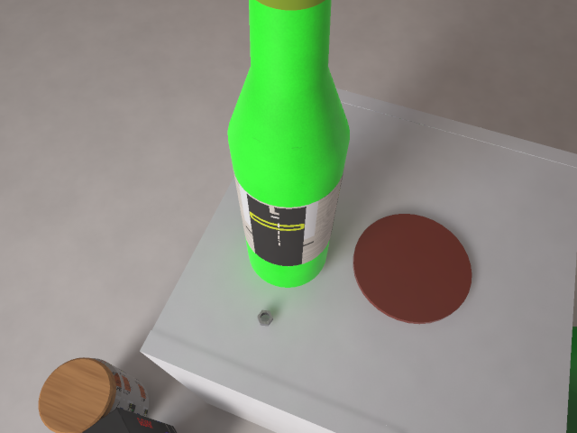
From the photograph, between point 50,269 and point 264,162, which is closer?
point 264,162

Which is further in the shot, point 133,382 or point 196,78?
point 196,78

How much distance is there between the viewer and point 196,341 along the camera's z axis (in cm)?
30.0

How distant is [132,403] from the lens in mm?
482

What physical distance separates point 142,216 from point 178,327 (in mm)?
412

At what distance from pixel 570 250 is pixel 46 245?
663 millimetres

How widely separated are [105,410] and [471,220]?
38.3cm

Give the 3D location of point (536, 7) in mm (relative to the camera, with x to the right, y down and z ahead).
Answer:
(536, -450, 941)

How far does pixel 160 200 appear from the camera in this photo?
69.5 centimetres

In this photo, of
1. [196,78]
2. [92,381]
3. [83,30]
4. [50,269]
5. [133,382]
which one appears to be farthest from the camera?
[83,30]

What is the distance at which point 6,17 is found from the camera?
915 millimetres

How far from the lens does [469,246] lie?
1.105ft

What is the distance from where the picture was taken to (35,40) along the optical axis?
2.889ft

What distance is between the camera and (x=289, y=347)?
0.30m

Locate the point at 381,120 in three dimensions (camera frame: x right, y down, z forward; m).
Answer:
(0.085, -0.088, 0.399)

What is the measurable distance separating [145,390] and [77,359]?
12.6 cm

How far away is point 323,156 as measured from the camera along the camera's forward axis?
0.643 ft
